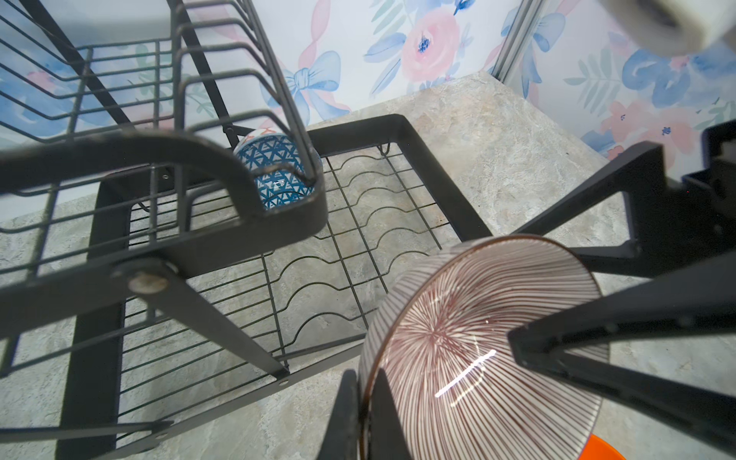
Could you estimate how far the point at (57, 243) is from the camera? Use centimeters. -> Roughly 33.4 centimeters from the viewpoint.
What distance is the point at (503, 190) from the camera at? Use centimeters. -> It's 43.0 centimeters away.
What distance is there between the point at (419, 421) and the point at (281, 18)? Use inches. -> Best guess: 18.0 inches.
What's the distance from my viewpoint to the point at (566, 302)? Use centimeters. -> It's about 12.3 centimeters away.
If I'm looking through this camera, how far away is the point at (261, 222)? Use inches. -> I'd say 2.9 inches.
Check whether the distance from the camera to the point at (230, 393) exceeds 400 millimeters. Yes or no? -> No.
